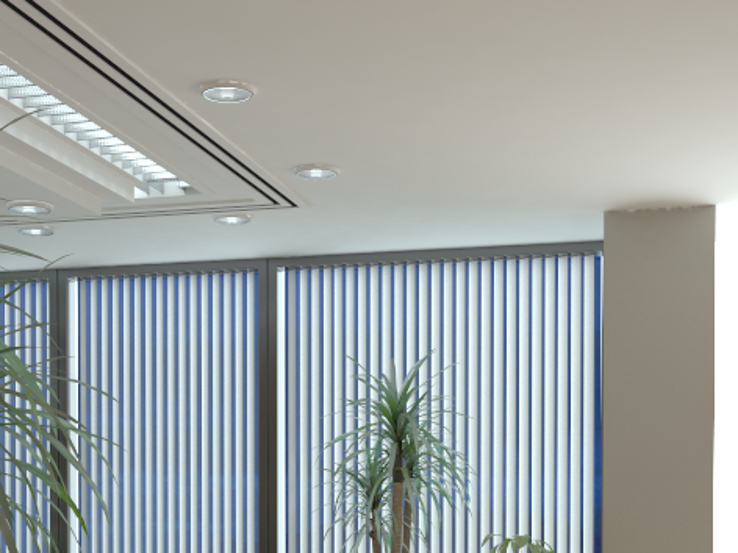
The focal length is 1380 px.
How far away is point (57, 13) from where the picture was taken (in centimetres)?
486

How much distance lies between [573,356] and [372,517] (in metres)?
1.70

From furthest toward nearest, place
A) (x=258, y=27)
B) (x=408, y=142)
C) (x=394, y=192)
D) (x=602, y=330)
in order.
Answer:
(x=602, y=330), (x=394, y=192), (x=408, y=142), (x=258, y=27)

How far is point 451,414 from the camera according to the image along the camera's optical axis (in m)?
8.92

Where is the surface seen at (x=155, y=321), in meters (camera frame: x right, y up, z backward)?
(-1.47, -0.30, -9.58)

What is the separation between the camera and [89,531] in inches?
372

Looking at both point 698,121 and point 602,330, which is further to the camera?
point 602,330

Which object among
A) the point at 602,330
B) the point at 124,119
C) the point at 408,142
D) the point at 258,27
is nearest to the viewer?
the point at 258,27

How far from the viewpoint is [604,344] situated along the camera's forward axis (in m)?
7.85

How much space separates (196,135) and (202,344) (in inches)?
130

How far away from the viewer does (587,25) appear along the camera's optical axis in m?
5.08

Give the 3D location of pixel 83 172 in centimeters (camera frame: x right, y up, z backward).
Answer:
(-134, 48, -666)

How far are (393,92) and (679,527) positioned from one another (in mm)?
3194

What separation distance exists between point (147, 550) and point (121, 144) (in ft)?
12.1

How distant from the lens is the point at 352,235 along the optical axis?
28.2ft

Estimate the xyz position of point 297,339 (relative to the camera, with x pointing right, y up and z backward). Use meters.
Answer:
(-0.48, -0.42, -9.31)

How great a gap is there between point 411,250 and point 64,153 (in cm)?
311

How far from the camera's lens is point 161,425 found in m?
9.38

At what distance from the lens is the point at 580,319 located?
8911mm

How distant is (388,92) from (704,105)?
4.37 ft

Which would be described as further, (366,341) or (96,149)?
(366,341)

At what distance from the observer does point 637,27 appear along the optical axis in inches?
201

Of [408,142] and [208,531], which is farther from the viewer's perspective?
[208,531]
